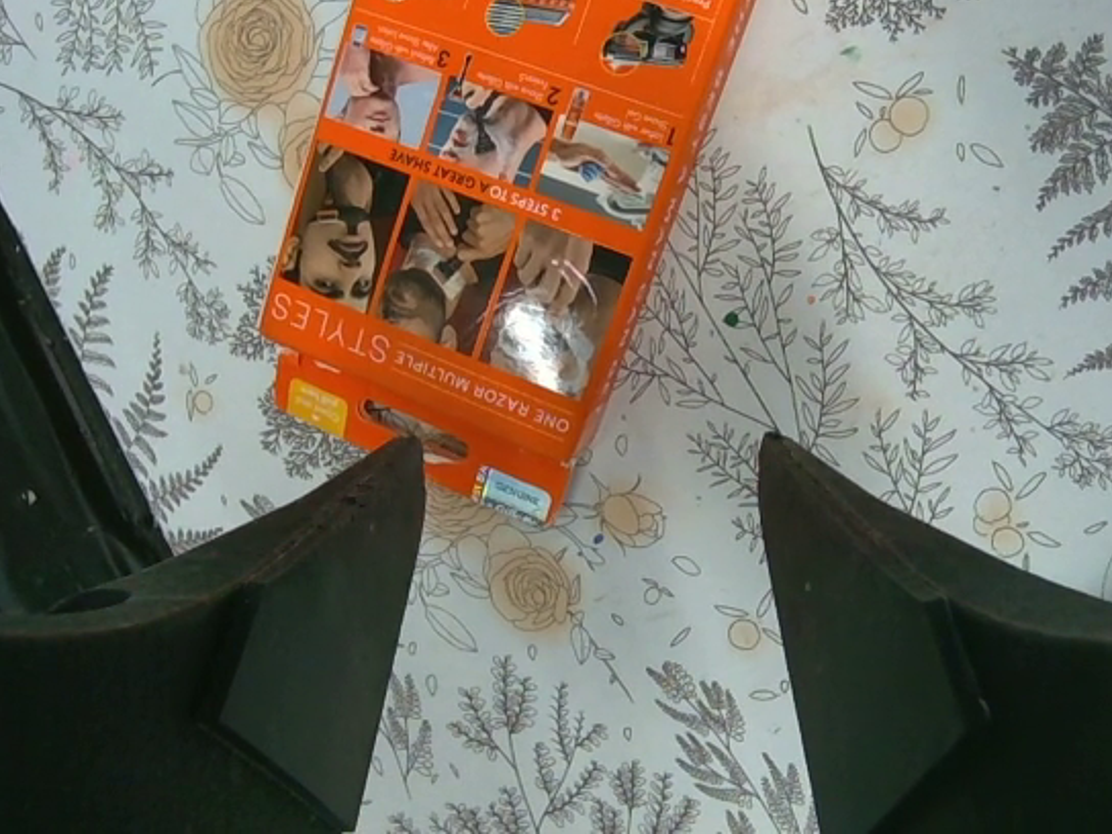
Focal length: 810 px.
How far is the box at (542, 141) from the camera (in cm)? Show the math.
Physical size ≈ 9.9 cm
Opposite edges: (335, 65), (681, 192)
Size in pixels = √((681 - 335)² + (192 - 65)²) = 369 px
Distance from the camera = focal length × physical size / size in pixels = 810 × 9.9 / 369 = 21.7 cm
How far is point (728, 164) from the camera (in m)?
0.22
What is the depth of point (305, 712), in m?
0.09
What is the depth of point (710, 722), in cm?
23.6
